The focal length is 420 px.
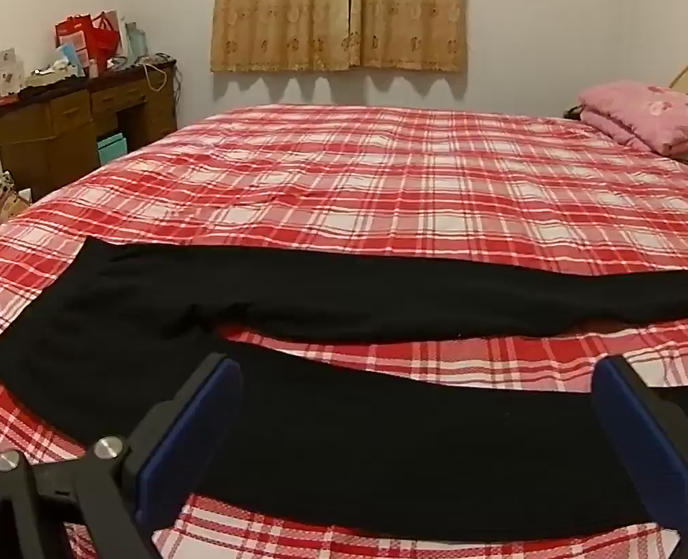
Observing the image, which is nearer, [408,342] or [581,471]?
[581,471]

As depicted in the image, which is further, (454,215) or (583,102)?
(583,102)

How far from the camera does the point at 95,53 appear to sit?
1963 mm

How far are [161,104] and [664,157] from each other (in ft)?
8.828

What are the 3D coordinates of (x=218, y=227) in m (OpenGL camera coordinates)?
(-0.193, 0.075, -0.618)

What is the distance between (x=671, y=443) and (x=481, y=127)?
1.316m

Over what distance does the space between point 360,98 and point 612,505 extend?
2458mm

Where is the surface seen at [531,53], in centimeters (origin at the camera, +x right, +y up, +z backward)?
(103.4, 127.9, -196.3)

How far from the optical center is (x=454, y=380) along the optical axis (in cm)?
35.0

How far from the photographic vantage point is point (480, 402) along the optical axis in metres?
0.315

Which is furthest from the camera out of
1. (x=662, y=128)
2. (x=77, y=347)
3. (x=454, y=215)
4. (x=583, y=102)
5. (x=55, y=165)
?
(x=55, y=165)

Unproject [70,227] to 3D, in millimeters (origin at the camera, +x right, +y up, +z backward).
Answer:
(-471, 72, -604)

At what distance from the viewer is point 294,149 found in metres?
0.985

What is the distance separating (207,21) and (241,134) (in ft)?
5.688

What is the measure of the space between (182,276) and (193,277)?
0.019 meters

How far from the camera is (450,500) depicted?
25.1 centimetres

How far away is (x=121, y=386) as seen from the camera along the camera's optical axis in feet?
1.132

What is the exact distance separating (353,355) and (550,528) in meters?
0.226

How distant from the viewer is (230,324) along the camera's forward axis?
416 millimetres

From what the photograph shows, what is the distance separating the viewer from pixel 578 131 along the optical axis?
1203 mm

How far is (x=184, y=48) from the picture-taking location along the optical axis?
2357 mm

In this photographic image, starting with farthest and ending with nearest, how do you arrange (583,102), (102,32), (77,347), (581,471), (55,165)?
(102,32), (55,165), (583,102), (77,347), (581,471)

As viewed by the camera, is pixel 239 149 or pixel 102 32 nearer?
pixel 239 149
